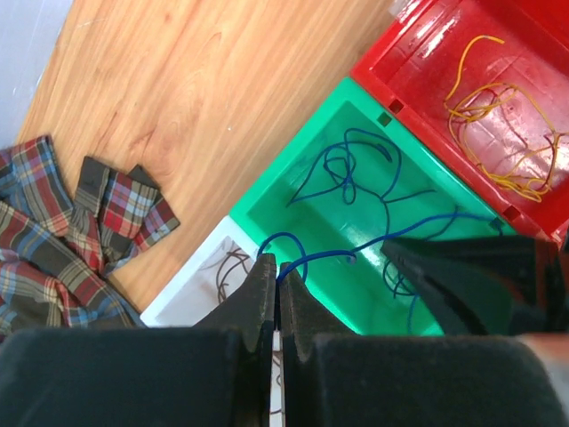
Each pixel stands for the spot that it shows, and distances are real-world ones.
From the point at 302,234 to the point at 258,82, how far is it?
0.135 m

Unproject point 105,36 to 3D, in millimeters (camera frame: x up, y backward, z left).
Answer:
(168, -361, 170)

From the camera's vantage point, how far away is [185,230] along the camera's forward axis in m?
0.373

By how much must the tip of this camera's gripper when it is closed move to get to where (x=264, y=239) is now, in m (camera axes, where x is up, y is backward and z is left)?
(0.002, -0.112, 0.011)

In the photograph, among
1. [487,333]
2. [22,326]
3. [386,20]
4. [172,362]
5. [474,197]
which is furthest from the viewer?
[22,326]

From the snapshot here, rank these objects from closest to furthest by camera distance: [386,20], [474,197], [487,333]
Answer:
1. [487,333]
2. [474,197]
3. [386,20]

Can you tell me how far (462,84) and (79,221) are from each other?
0.373 meters

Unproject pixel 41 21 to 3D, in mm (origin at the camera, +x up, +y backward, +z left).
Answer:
(179, -353, 227)

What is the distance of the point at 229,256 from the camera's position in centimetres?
33.1

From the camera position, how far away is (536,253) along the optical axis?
17.5 cm

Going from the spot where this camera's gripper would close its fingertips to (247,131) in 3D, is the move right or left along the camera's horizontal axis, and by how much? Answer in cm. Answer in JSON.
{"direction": "left", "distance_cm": 3.0}

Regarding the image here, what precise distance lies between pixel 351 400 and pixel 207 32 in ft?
1.162

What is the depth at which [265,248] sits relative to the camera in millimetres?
263

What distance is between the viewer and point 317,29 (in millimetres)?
306

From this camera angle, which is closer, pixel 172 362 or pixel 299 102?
pixel 172 362

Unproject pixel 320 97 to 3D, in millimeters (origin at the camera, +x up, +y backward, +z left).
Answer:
(95, -315, -29)

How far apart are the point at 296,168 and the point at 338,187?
0.053 m

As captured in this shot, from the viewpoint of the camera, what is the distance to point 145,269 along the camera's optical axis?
39.4cm

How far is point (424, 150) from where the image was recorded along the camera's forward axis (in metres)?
0.224

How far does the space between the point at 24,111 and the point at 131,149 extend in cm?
13.6

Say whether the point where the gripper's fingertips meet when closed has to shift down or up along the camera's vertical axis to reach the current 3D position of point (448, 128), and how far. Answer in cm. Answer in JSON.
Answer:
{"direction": "up", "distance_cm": 8.3}

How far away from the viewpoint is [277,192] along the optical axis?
275 mm

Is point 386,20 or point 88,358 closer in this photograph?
point 88,358

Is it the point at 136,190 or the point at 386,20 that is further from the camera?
the point at 136,190

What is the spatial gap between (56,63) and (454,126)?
37.9 centimetres

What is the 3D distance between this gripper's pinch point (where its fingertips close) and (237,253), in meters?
0.187

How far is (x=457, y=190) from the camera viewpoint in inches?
8.76
